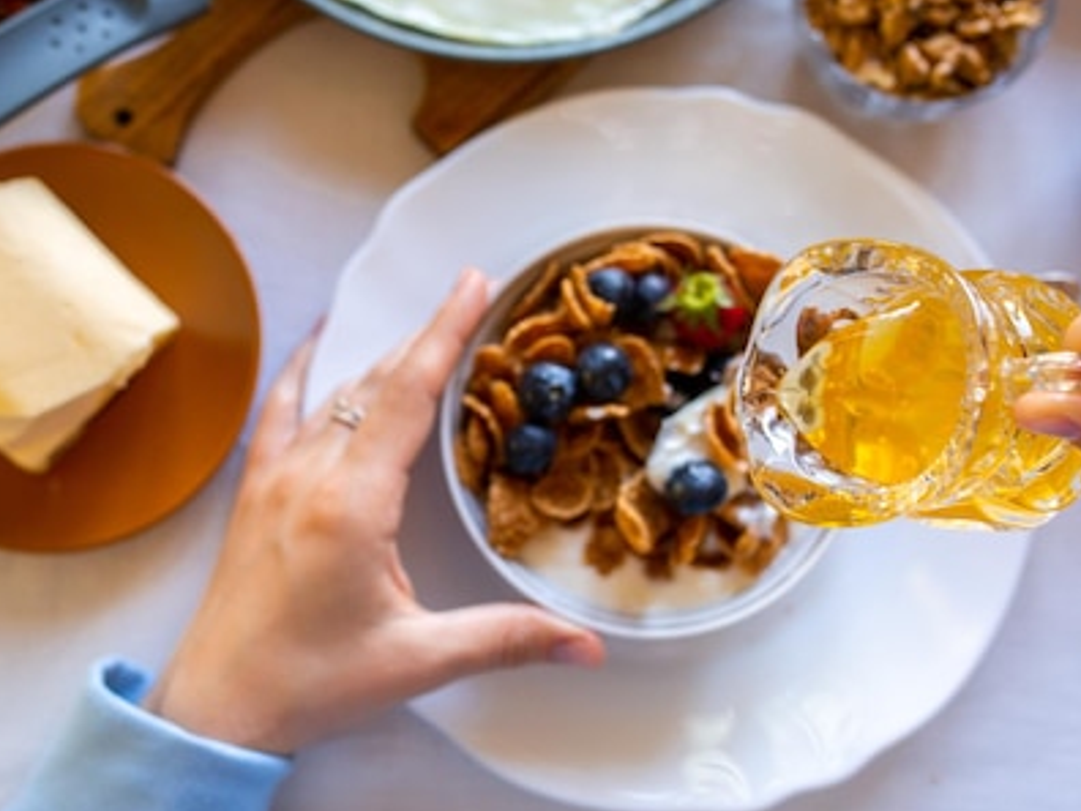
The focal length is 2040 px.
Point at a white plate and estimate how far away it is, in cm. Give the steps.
Pixel: (752, 667)
Edge pixels: (566, 99), (779, 798)
Span in the image = √((779 − 566)² + (798 − 99)²) = 731 px
True span ≈ 25.6 cm
Depth = focal length × true span ÷ span in the image = 2040 × 25.6 ÷ 731 = 71.4 cm
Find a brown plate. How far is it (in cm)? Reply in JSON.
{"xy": [132, 427], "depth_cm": 74.7}
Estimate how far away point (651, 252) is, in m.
0.709
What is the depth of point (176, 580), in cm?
75.1
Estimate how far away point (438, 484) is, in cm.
72.8
